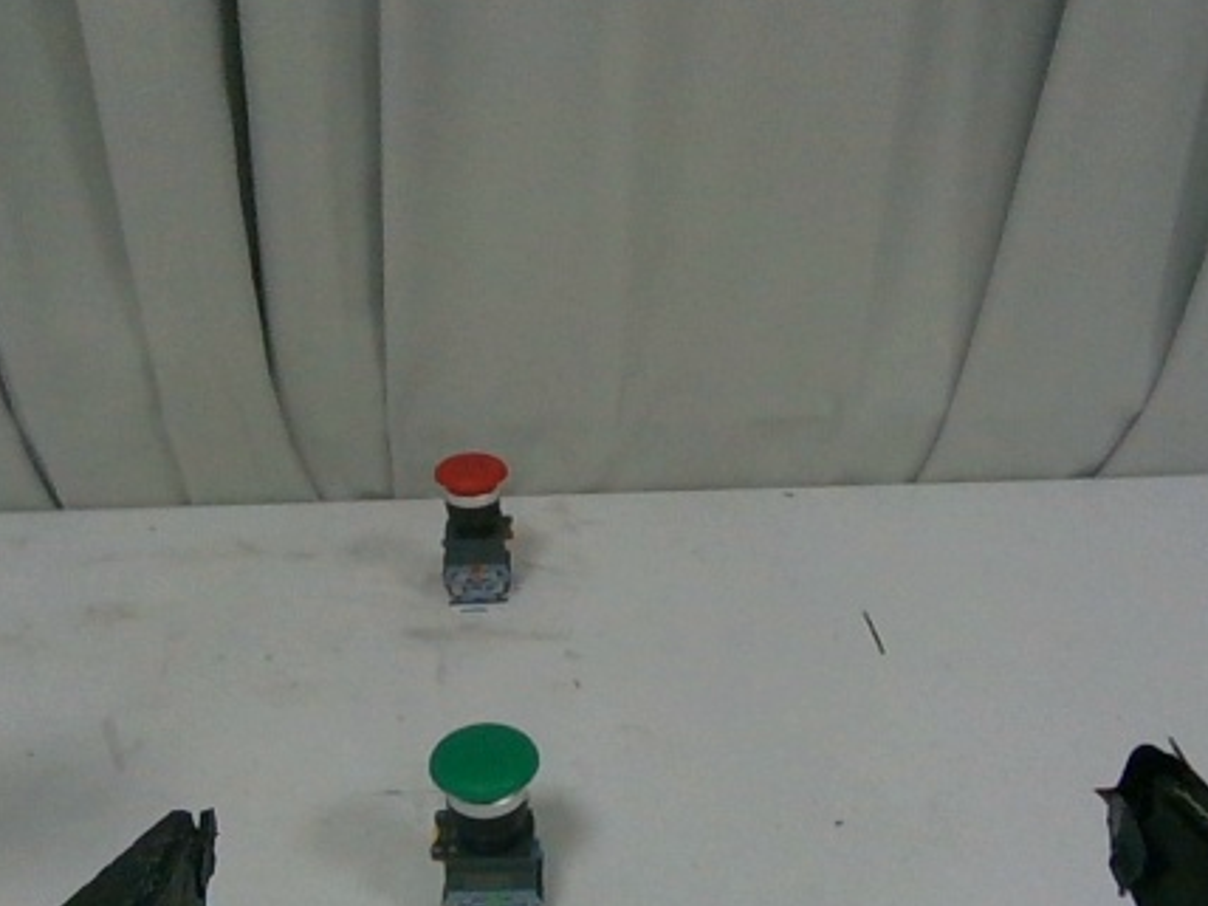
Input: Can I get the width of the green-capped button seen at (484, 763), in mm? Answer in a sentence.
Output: Edge to edge, the green-capped button seen at (484, 763) spans 37mm.
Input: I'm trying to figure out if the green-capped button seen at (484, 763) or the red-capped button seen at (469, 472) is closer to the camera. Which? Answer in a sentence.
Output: Checking the green-capped button seen at (484, 763) against the red-capped button seen at (469, 472), the one with less depth is the green-capped button.
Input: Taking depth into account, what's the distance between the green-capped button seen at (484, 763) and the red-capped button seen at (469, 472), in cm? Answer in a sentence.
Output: Measured in 3D, the distance from the green-capped button seen at (484, 763) to the red-capped button seen at (469, 472) is 22.7cm.
